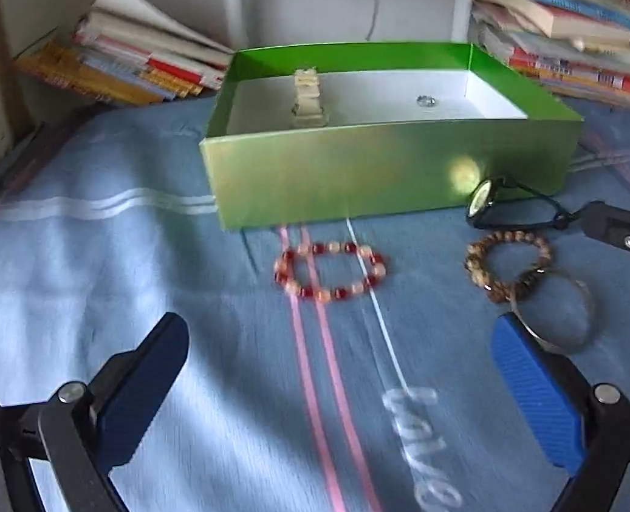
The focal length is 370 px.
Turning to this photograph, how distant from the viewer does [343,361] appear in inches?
7.42

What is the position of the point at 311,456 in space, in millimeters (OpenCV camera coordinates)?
(-3, 91, 152)

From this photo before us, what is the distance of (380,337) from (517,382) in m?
0.11

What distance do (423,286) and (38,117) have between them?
0.52 metres

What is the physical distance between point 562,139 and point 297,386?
0.815ft

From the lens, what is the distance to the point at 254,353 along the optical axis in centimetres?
19.3

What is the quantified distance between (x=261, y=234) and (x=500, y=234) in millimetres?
166

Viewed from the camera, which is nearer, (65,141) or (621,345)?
(621,345)

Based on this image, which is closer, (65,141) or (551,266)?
(551,266)

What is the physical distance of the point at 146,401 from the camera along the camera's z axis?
0.08 m

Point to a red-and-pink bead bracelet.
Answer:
(332,269)

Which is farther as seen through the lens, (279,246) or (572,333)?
(279,246)

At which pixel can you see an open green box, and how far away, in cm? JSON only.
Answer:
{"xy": [387, 175], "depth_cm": 23.6}

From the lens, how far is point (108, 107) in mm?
429

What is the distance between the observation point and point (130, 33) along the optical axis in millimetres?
337

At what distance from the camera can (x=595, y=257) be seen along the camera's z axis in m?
0.22

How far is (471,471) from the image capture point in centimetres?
14.0

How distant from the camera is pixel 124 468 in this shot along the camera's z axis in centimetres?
14.6

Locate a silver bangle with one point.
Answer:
(559, 316)

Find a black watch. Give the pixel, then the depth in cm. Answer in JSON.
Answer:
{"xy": [510, 203], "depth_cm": 26.2}

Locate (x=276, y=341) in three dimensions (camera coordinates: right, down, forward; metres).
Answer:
(-0.021, 0.047, 0.199)

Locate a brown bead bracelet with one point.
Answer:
(507, 261)
